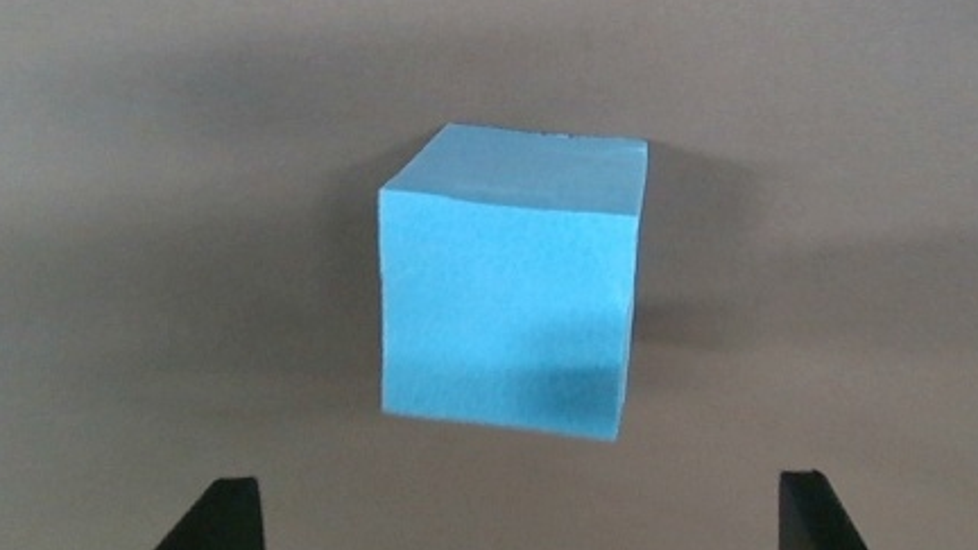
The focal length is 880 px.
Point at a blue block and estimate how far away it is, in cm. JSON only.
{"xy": [512, 284], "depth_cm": 19.5}
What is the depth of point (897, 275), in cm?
25.3
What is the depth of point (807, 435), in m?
0.272
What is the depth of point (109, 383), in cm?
29.6
